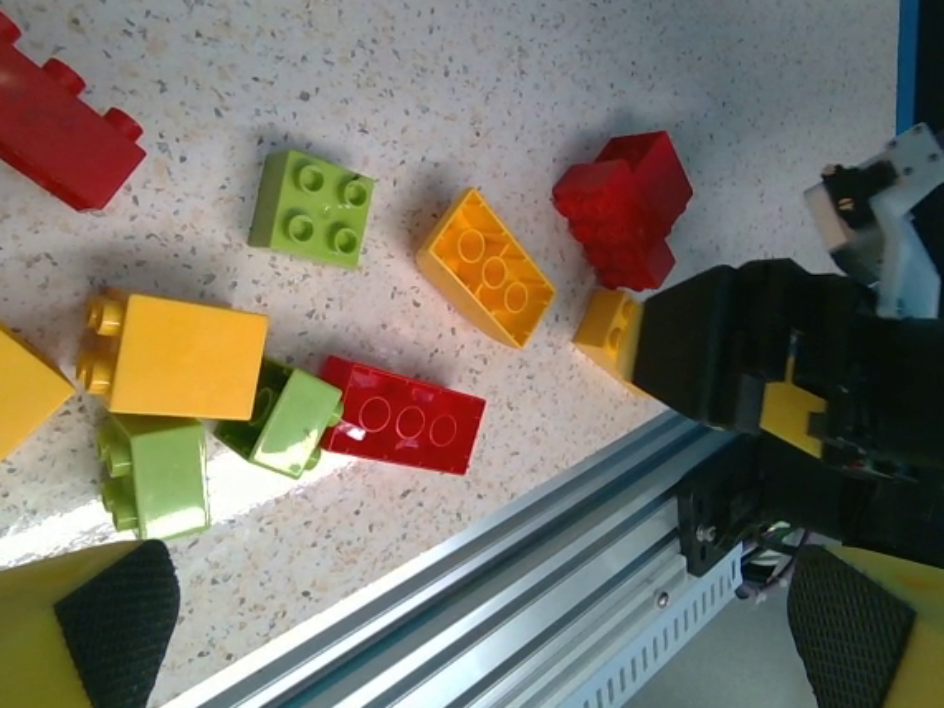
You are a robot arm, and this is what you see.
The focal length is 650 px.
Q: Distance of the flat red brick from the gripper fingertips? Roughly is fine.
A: 15 cm.
